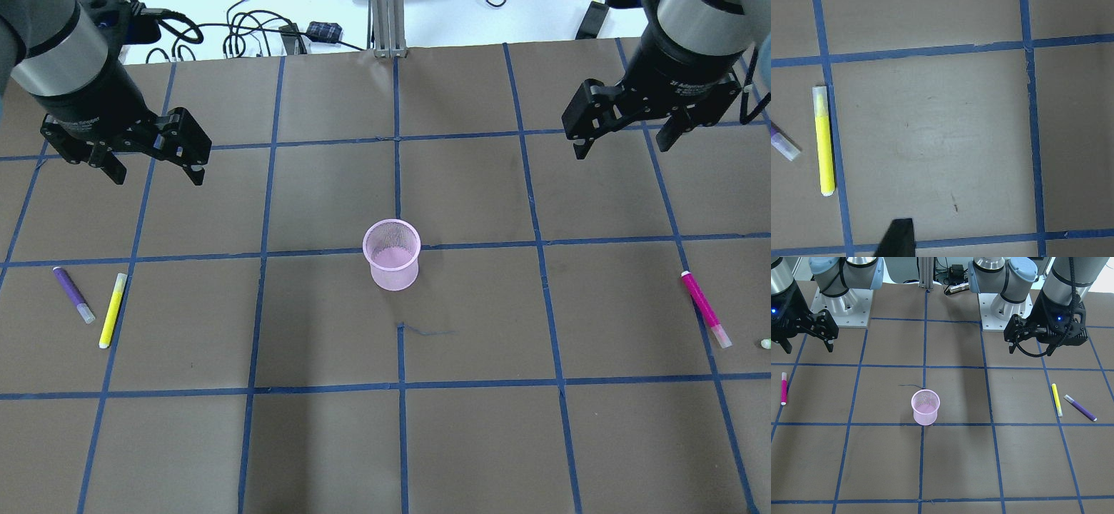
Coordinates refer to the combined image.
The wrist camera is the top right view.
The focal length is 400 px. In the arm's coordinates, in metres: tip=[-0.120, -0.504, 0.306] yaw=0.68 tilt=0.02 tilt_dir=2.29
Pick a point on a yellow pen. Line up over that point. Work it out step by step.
Yellow pen: pixel (823, 141)
Where the gripper would land: (1015, 106)
Gap right in the image ≈ -0.229 m
Gap up in the image ≈ -0.036 m
Image right, in the arm's axes = (cos(yaw), sin(yaw)) = (cos(0.68), sin(0.68)) = (0.778, 0.629)
Image up, in the arm's axes = (-sin(yaw), cos(yaw)) = (-0.629, 0.778)
Move = gap right · image right + gap up · image up = -0.229 · (0.778, 0.629) + (-0.036) · (-0.629, 0.778) = (-0.156, -0.172) m
Goal = tip + move = (-0.120, -0.504) + (-0.156, -0.172) = (-0.276, -0.676) m
Length of the move = √((-0.156)² + (-0.172)²) = 0.232 m
Lined up already (within 0.02 m)? 0.232 ≥ 0.02, so no
